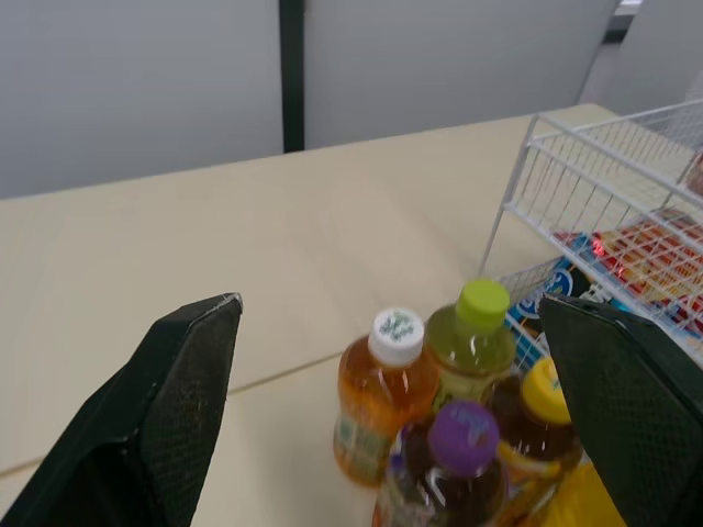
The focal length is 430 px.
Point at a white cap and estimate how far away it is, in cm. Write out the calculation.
Location: (397, 337)
Opposite edges: (395, 309), (395, 366)
Size in the image = 366 − 309 = 57 px
True size ≈ 3.1 cm
Depth = focal length × true size ÷ size in the image = 430 × 3.1 ÷ 57 = 23.4 cm
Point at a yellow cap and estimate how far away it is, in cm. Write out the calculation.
Location: (543, 395)
Opposite edges: (534, 366), (550, 422)
Size in the image = √((550 − 534)² + (422 − 366)²) = 58 px
True size ≈ 2.8 cm
Depth = focal length × true size ÷ size in the image = 430 × 2.8 ÷ 58 = 20.8 cm
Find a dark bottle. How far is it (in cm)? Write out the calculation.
Location: (445, 478)
Opposite edges: (389, 463), (500, 463)
Size in the image = 500 − 389 = 111 px
True size ≈ 5.2 cm
Depth = focal length × true size ÷ size in the image = 430 × 5.2 ÷ 111 = 20.1 cm
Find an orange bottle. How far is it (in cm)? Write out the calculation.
Location: (389, 381)
Opposite edges: (340, 394), (432, 400)
Size in the image = √((432 − 340)² + (400 − 394)²) = 92 px
True size ≈ 5.4 cm
Depth = focal length × true size ÷ size in the image = 430 × 5.4 ÷ 92 = 25.2 cm
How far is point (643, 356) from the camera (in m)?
0.068
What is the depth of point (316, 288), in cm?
46.5
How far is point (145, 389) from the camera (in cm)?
6.1
